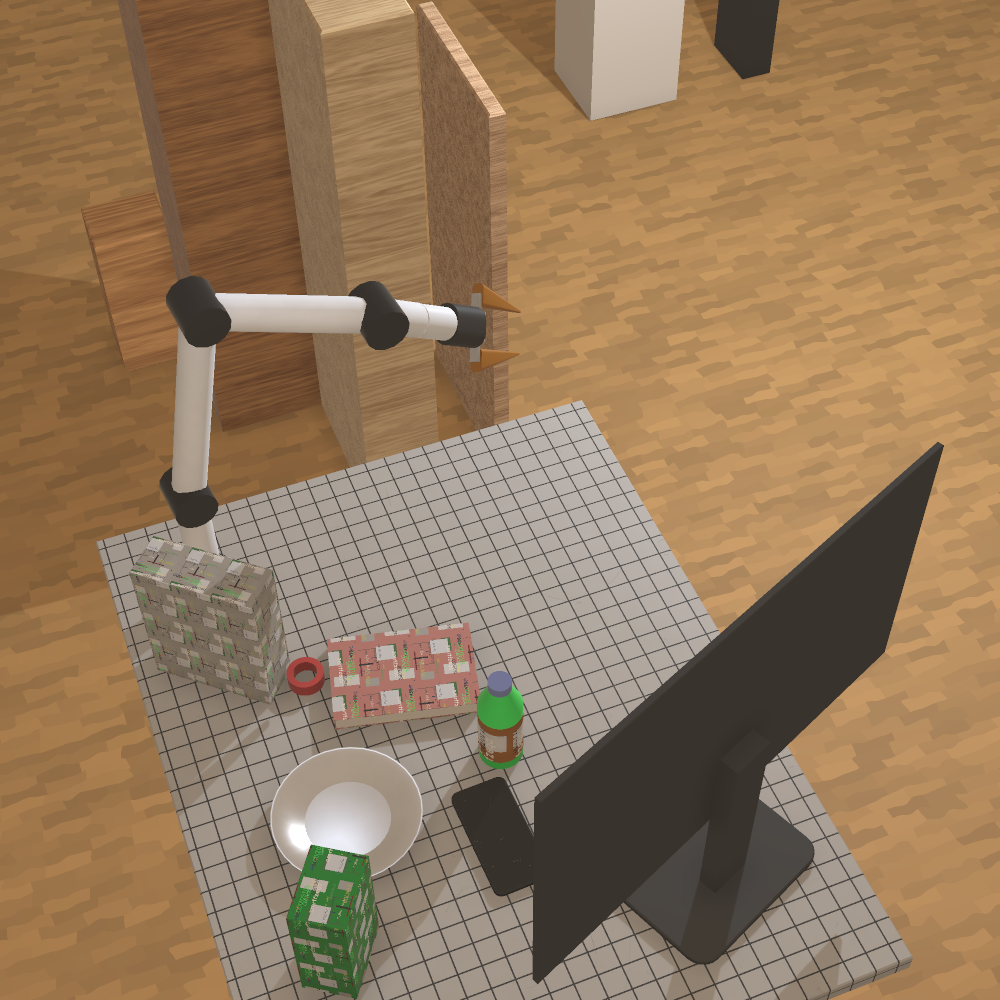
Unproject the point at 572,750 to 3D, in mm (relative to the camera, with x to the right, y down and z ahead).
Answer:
(93, 320, 2087)

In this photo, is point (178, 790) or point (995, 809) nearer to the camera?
point (178, 790)

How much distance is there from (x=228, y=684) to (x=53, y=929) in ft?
3.26

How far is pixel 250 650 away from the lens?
6.731 feet

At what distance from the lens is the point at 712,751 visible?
172.2 centimetres

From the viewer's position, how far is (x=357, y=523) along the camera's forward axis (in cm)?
233.8

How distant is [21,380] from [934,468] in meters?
2.57

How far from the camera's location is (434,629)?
2187 millimetres

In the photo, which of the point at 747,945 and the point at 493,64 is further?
the point at 493,64

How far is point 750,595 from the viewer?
3.33 meters

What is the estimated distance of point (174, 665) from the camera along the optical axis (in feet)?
7.05

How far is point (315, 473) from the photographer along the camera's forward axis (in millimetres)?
3565

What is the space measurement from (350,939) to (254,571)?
47.8cm

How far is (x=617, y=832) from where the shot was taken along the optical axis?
1.64 m

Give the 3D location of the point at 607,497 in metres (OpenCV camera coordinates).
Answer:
(0.155, -0.004, 2.365)

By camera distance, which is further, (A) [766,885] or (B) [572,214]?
(B) [572,214]

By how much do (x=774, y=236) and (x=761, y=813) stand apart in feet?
7.64

